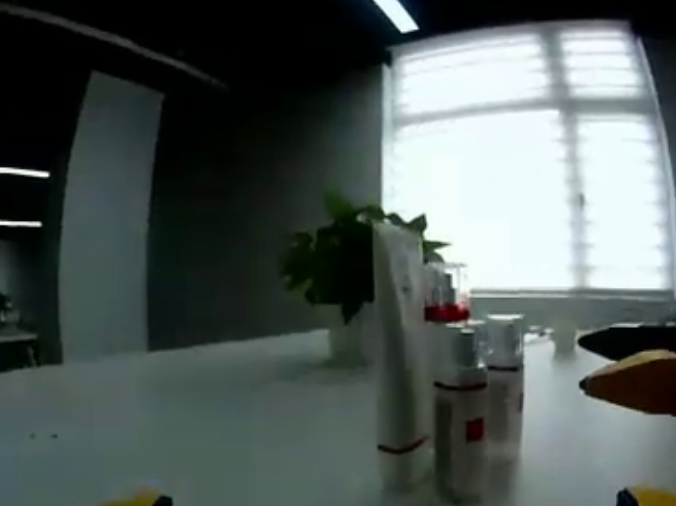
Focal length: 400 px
Q: How far from the camera would you say the point at [81, 454] is?
A: 0.9 feet
Q: Tell me by how much the point at [121, 341] is farther from the camera than the point at [460, 309].
A: 7.1 feet
Q: Camera-to-point at [596, 30] range?
A: 6.0 feet
Q: As seen in the photo, which lies farther from the camera: the point at [561, 479] or the point at [295, 168]?
A: The point at [295, 168]
